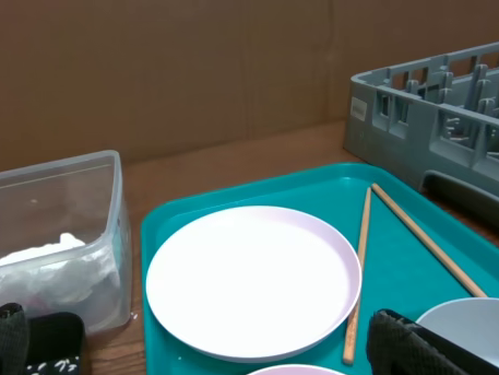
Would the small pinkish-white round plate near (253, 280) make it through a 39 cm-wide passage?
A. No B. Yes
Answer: B.
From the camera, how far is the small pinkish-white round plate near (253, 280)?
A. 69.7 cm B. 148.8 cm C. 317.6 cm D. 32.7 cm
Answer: D.
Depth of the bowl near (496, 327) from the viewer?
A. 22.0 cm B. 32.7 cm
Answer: A.
